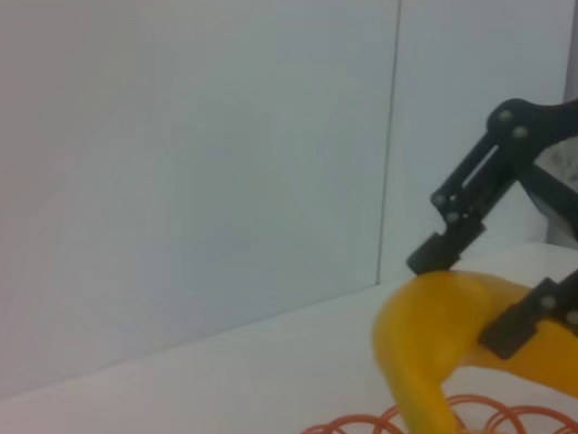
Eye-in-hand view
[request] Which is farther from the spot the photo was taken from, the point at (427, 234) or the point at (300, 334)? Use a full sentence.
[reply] Out of the point at (427, 234) and the point at (300, 334), the one further from the camera is the point at (427, 234).
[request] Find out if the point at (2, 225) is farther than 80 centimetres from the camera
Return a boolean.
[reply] false
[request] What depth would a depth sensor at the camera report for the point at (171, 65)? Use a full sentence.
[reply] In this image, the depth of the point at (171, 65) is roughly 44.3 centimetres.
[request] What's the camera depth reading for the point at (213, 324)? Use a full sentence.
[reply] The point at (213, 324) appears at a camera distance of 51.7 centimetres.
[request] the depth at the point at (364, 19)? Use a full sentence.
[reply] Measured from the camera, the point at (364, 19) is 57.0 centimetres away.
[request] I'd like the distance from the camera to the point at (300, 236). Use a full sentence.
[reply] The camera sees the point at (300, 236) at a depth of 56.7 centimetres.
